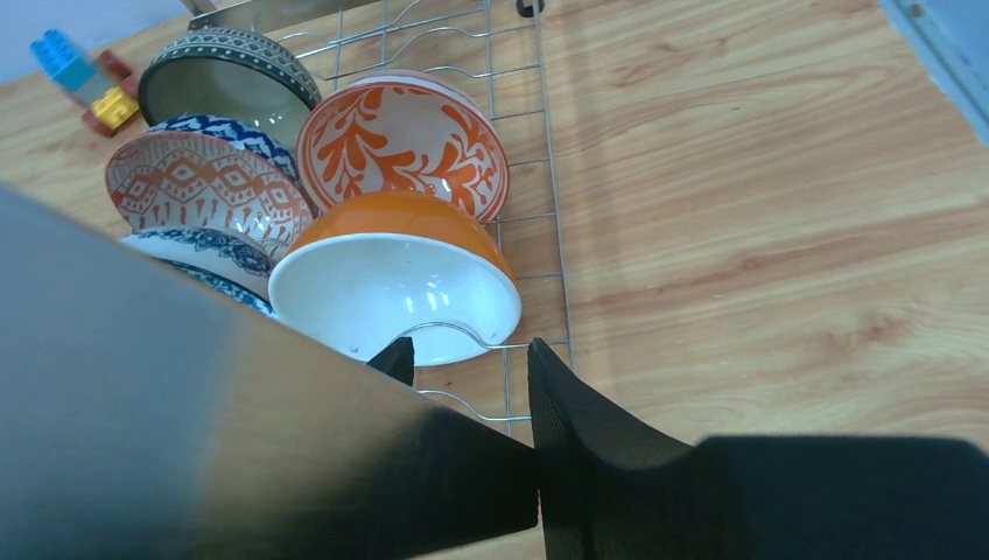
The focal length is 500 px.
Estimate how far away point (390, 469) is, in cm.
6.0
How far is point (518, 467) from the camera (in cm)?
9.7
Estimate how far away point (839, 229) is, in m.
0.293
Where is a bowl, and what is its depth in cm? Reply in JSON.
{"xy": [397, 134], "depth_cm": 28.6}
